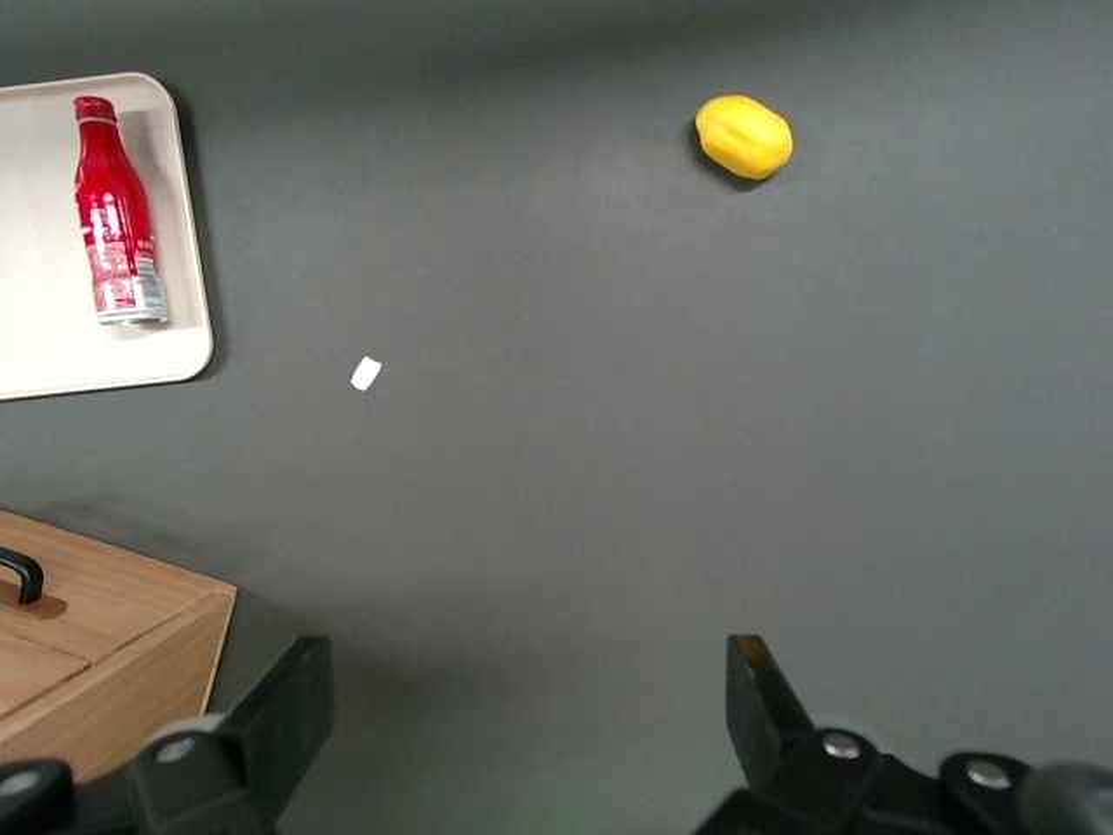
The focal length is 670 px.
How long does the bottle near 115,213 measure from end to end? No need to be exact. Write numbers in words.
nineteen centimetres

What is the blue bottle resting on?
The bottle is red; a cream tray.

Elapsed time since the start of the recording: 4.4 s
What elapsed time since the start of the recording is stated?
The stated elapsed time is 4.4 s.

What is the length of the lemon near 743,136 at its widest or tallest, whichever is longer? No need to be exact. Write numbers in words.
eight centimetres

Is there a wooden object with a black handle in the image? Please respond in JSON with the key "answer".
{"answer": "yes"}

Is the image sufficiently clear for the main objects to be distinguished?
Yes, the image is sufficiently clear for the main objects to be distinguished.

